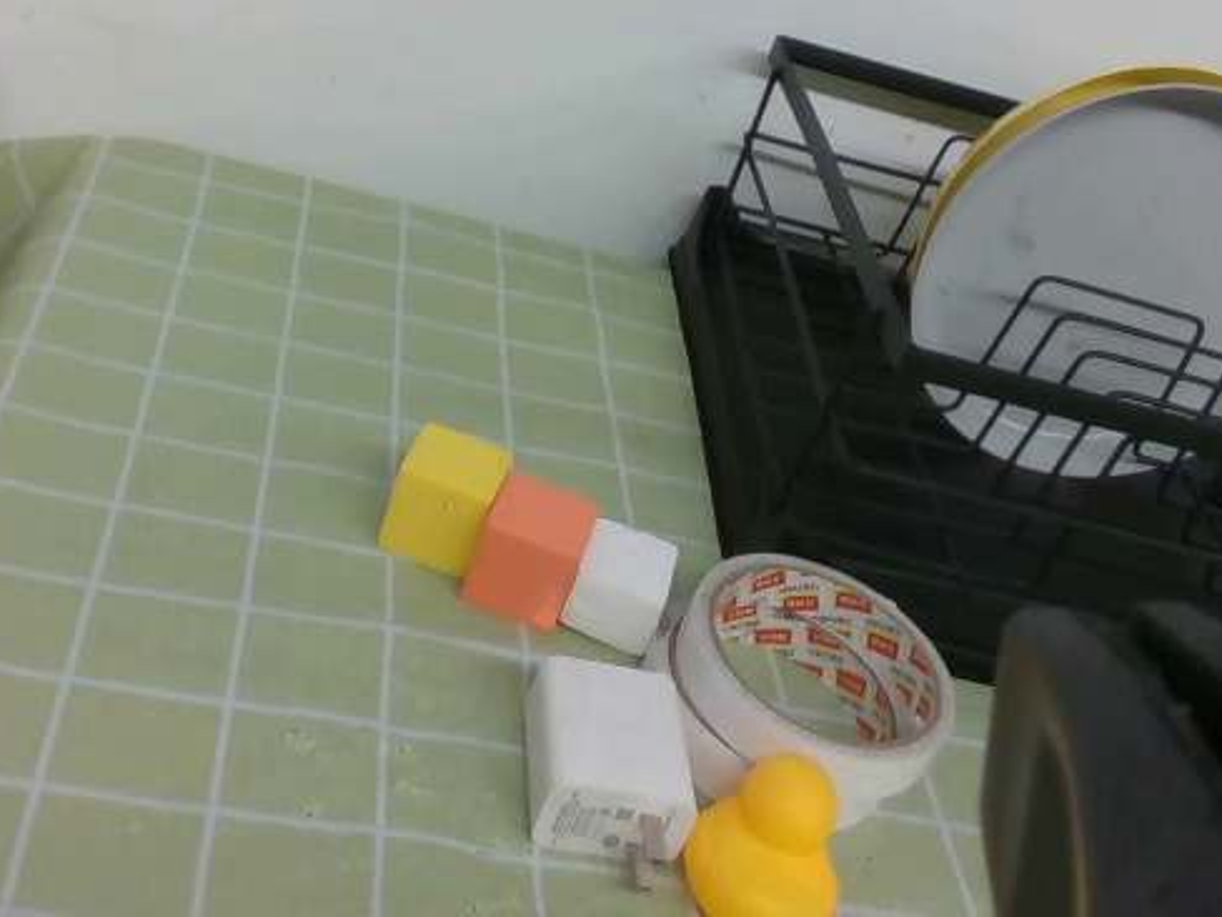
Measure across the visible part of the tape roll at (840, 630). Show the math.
Physical span ~ 9.2 cm
Edges: (690, 601), (901, 790)
Apparent span = sqrt((901 - 690)**2 + (790 - 601)**2) = 283 px
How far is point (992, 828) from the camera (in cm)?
11.3
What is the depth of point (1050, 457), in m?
0.72
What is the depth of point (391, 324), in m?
0.71
